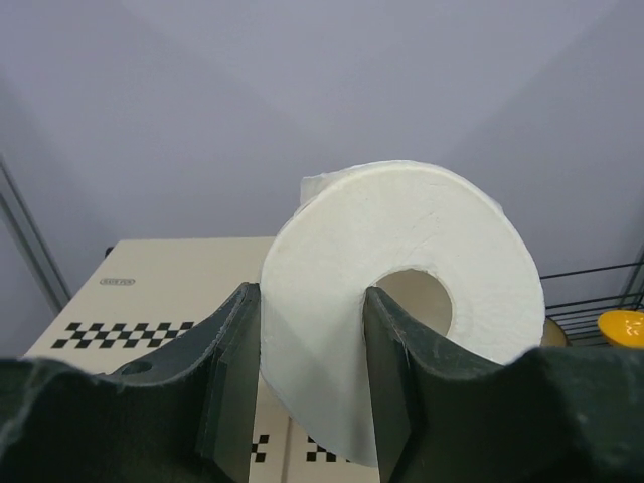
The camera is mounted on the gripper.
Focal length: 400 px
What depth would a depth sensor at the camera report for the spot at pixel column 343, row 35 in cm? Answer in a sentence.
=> The camera's distance to the spot at pixel column 343, row 35 comes out to 56.3 centimeters.
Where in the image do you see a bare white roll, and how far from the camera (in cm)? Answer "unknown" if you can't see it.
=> column 453, row 231, 14.2 centimeters
